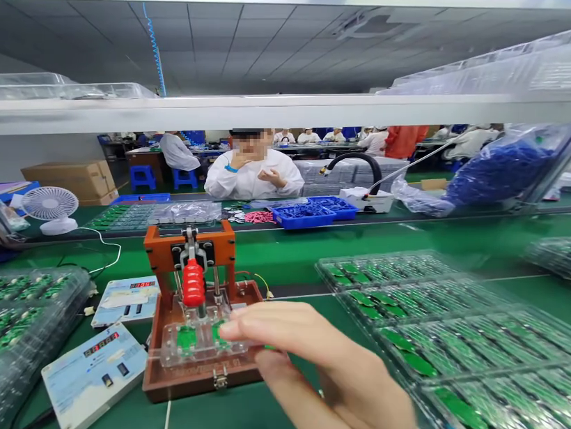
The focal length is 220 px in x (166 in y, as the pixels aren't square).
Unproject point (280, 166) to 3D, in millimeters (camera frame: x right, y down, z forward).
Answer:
(-32, -340, 1172)

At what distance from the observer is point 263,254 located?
1069mm

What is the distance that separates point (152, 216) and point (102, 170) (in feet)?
5.722

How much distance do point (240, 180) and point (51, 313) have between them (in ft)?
3.141

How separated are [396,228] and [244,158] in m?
0.887

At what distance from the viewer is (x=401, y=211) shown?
3.741 ft

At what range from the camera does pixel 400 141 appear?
394.3 centimetres

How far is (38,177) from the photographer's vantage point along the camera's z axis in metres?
1.399

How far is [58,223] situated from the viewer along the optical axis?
2.160 feet

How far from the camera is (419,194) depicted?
1.198 metres

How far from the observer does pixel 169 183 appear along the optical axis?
3699mm

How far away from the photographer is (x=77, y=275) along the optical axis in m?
0.392

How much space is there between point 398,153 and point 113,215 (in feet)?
14.848

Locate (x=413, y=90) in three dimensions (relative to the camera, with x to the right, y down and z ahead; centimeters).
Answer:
(28.3, -37.9, 56.3)

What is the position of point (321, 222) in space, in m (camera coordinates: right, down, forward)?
(0.119, 0.034, 0.858)

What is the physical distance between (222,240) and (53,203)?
2.598 feet

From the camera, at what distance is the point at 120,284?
1.397 feet

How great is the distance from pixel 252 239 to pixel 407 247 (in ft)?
2.746
